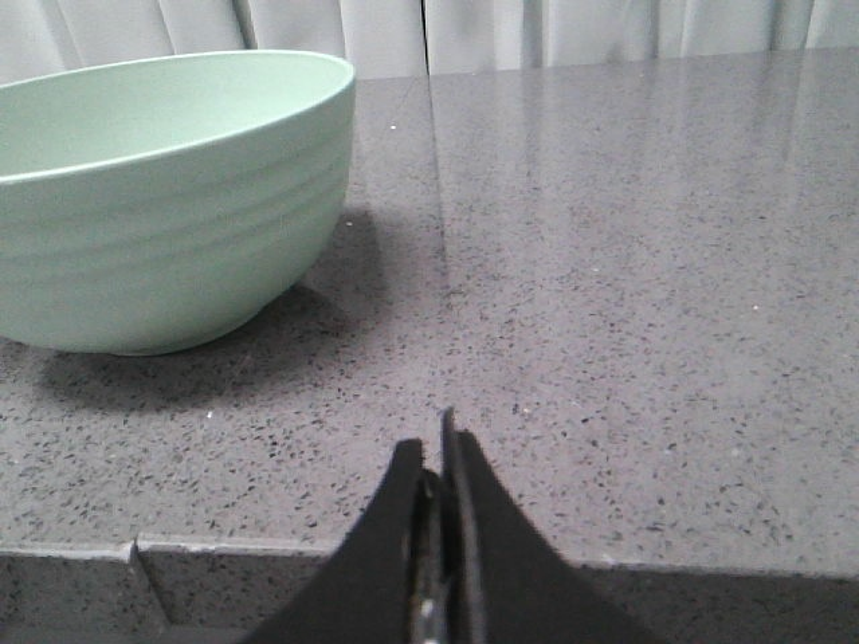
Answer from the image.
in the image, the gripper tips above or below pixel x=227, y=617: Above.
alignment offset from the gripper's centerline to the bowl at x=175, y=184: Left by 8.0 centimeters, up by 3.5 centimeters.
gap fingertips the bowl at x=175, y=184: 13.5 centimeters.
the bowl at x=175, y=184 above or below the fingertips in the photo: Above.
